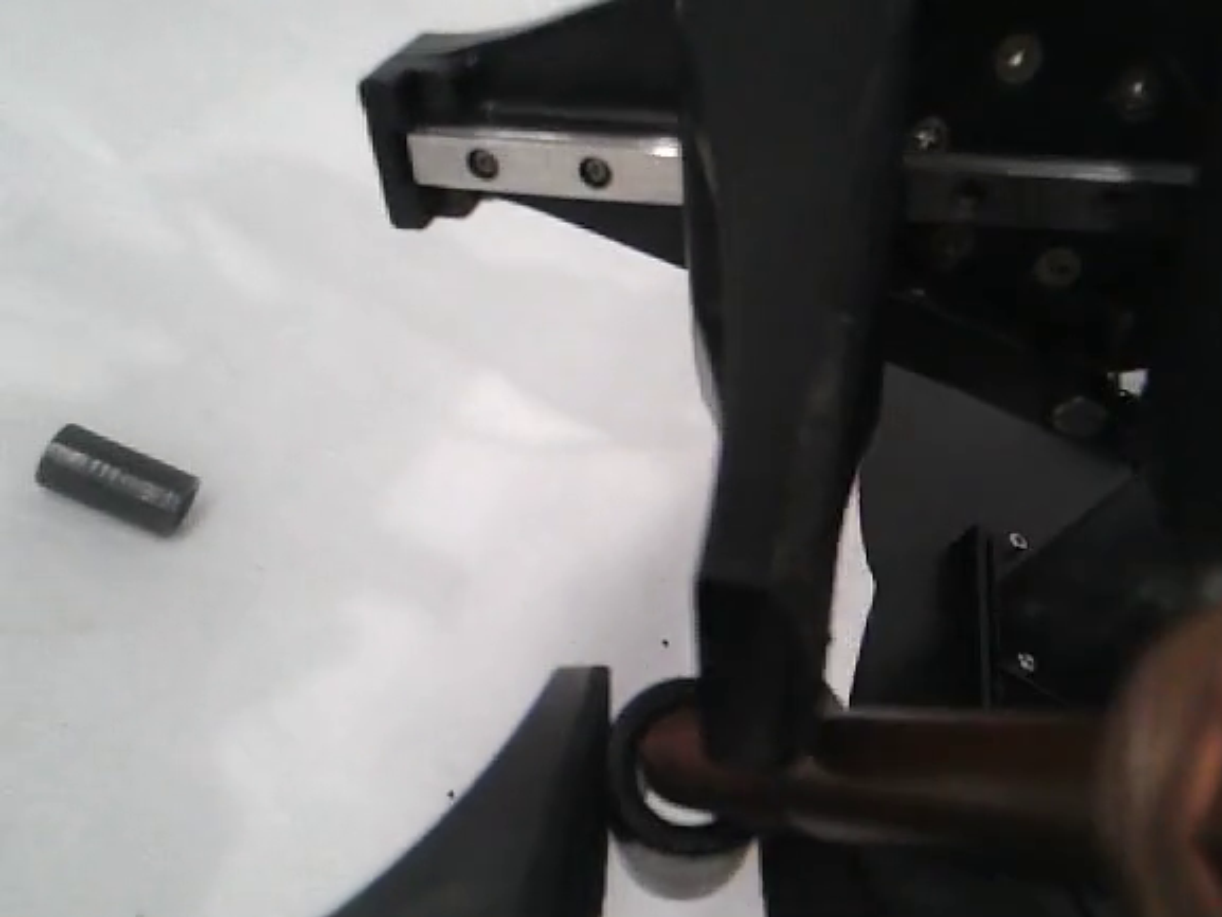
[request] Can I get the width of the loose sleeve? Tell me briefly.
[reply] Something like 0.016 m.
